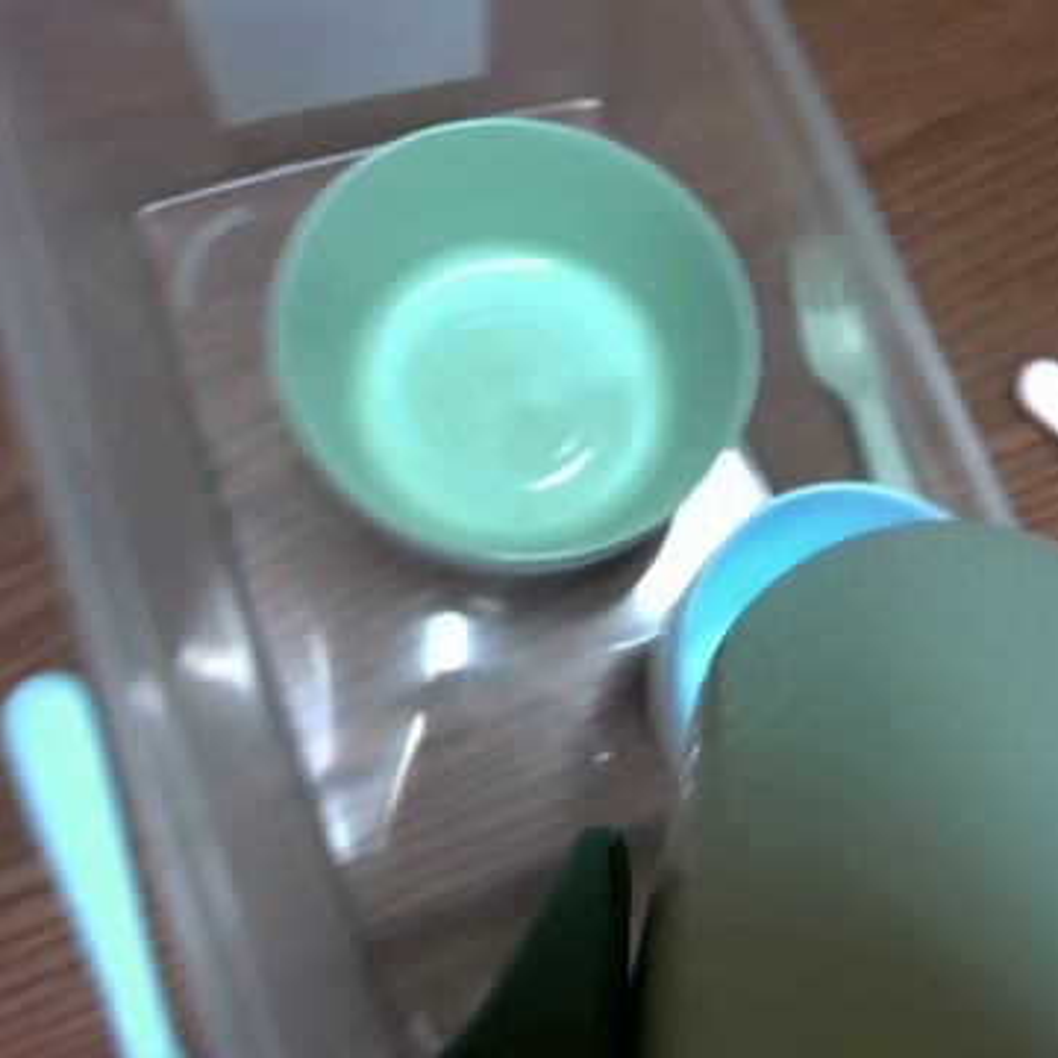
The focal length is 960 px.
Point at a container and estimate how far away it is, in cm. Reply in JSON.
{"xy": [371, 703], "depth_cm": 27.5}
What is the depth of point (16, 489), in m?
0.271
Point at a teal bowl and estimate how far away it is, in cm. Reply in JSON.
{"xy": [515, 324], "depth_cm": 28.8}
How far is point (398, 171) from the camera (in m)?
0.249
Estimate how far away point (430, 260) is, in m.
0.280
